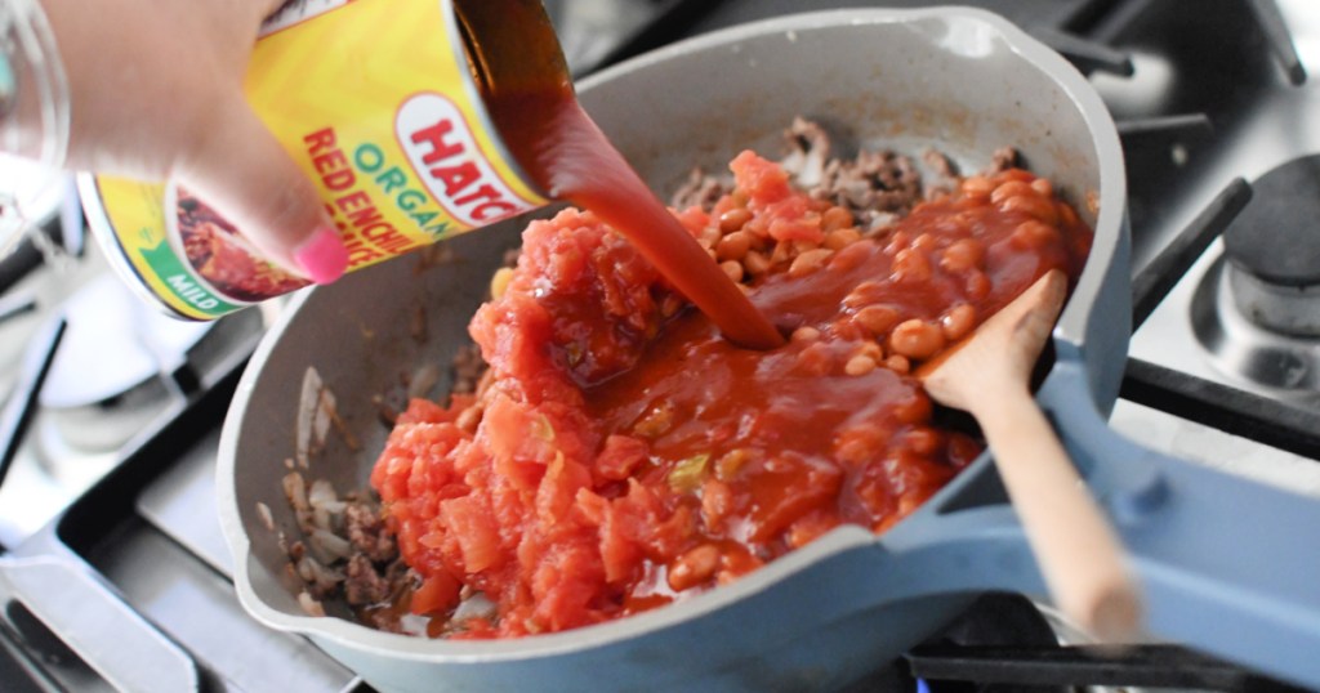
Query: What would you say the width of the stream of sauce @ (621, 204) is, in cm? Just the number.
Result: 1.7
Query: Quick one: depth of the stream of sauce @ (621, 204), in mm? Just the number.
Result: 545
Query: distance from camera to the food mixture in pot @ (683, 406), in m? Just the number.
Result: 0.563
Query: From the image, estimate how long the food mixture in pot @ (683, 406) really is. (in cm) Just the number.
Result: 27.7
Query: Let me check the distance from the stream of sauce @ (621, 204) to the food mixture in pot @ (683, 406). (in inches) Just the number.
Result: 2.7
